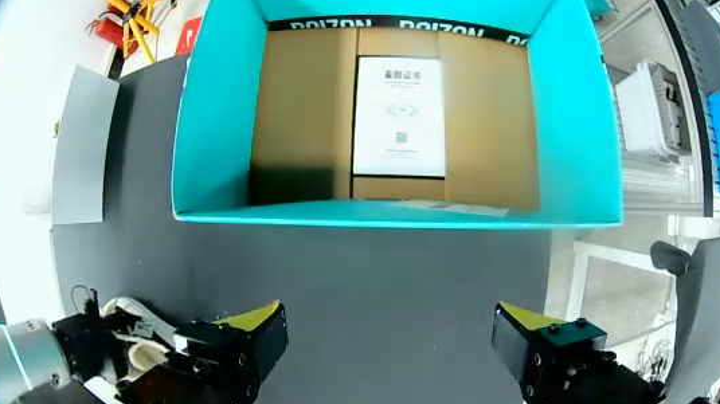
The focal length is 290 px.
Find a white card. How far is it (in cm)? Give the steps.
Location: (399, 116)
Edge pixels: (355, 117), (443, 117)
Apparent span = 443 − 355 = 88 px
Actual span ≈ 11.3 cm
Depth = focal length × actual span / apparent span = 290 × 11.3 / 88 = 37.2 cm
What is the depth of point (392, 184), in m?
0.346
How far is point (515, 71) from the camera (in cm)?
34.5
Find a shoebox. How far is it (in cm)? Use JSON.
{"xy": [399, 81], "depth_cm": 34.7}
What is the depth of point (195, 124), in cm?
21.4
